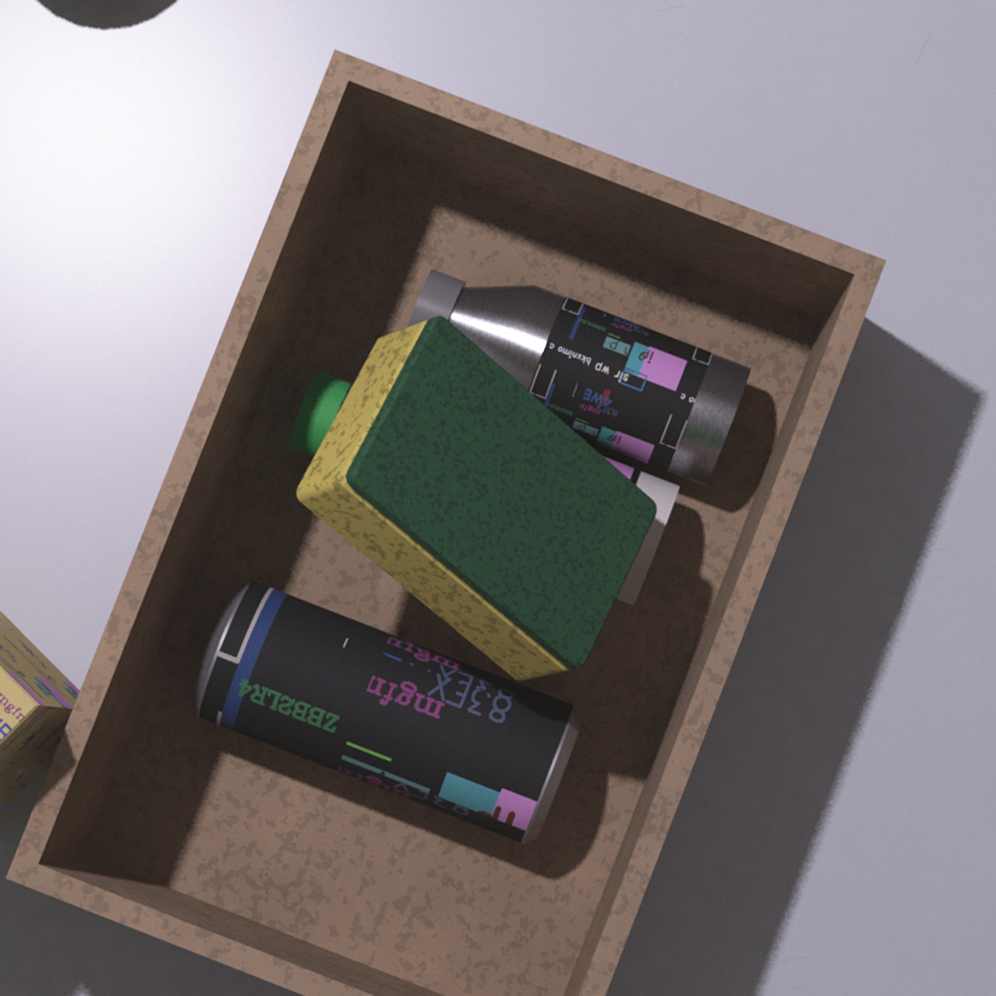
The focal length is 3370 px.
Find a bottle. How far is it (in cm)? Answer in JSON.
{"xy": [600, 371], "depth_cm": 120.5}
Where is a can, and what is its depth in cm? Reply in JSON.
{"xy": [385, 710], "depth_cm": 118.9}
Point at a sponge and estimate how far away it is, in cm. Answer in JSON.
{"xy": [478, 500], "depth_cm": 112.6}
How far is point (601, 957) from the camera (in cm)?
111.9
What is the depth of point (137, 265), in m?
1.258
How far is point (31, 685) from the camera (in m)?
1.112
